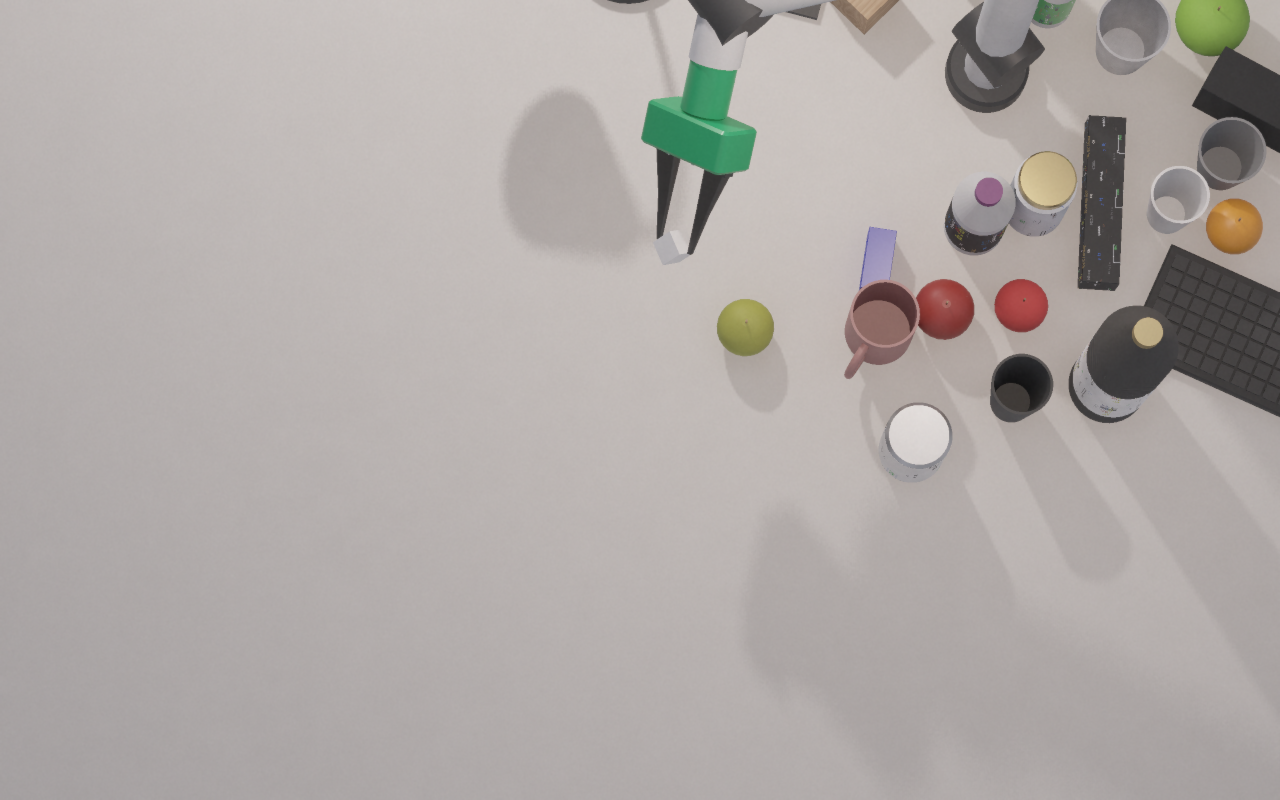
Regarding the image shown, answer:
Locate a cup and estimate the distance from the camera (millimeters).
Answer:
(1230, 153), 3836 millimeters

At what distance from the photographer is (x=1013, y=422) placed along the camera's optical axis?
3.785 m

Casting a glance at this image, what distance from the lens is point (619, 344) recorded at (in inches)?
149.65

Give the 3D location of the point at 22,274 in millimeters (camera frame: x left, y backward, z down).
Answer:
(702, -3814, -143)

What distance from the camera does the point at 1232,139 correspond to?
3813mm

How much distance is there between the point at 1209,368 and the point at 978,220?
12.87 inches

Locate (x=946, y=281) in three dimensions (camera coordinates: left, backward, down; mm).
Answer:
(-343, -3762, -133)

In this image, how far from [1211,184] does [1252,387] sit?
0.773ft

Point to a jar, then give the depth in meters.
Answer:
[1042, 193], 3.689 meters

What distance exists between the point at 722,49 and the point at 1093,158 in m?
0.553

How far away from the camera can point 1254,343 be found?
378.5cm

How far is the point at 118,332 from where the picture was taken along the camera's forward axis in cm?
380.3

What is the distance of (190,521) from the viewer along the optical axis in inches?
148.25

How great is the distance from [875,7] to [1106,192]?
335 mm

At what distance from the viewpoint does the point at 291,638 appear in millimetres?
3743

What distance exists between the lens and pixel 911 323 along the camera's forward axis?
12.384 ft
